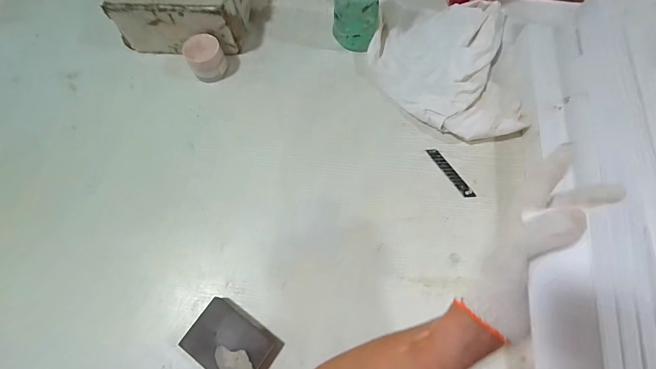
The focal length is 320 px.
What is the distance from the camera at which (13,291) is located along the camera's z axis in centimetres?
56.2

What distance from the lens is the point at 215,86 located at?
0.580 m

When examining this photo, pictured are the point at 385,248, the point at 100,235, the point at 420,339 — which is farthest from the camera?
the point at 100,235

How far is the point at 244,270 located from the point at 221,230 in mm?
69

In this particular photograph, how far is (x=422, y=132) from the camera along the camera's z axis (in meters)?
0.530

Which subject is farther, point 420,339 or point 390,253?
point 390,253

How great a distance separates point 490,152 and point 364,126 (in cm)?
20.8

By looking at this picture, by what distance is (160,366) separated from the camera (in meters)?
0.423

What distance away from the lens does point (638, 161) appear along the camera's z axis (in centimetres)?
41.4

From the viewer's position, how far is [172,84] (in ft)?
1.942

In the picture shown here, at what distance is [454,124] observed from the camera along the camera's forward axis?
0.502 meters

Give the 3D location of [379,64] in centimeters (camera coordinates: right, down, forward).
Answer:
(9.2, -21.4, 57.2)

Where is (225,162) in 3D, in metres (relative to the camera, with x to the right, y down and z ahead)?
(-0.164, -0.035, 0.513)

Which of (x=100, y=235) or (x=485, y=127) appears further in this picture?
(x=100, y=235)

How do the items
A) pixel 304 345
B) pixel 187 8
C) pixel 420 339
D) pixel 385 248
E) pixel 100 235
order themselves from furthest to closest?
pixel 100 235 > pixel 187 8 > pixel 385 248 > pixel 304 345 > pixel 420 339

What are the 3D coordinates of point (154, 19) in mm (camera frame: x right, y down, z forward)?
(-293, -279, 541)

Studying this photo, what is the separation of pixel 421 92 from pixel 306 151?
217mm

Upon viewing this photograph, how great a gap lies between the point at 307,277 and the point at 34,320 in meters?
0.639

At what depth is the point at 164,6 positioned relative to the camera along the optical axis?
20.61 inches

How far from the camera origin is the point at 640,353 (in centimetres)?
22.9

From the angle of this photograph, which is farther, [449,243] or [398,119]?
[398,119]

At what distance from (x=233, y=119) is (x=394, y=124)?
0.275 m

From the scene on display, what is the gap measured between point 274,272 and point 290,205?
0.103 m
